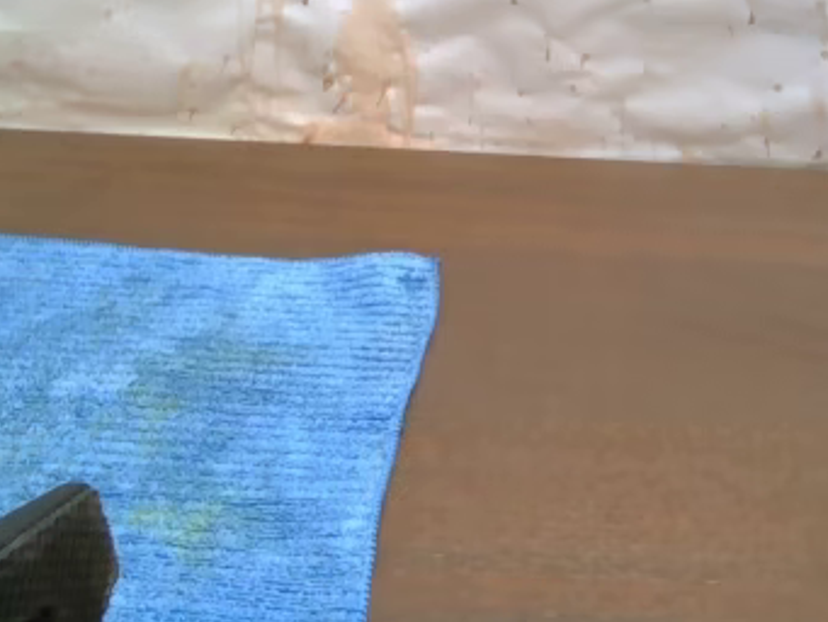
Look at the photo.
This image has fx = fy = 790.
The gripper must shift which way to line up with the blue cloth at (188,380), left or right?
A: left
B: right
A: left

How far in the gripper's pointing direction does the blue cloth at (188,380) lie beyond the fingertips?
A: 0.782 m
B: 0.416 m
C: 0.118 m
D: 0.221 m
D: 0.221 m

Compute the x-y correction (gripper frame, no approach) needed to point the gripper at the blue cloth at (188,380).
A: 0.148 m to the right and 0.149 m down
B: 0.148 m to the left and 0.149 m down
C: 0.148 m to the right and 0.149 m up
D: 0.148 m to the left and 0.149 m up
B: 0.148 m to the left and 0.149 m down

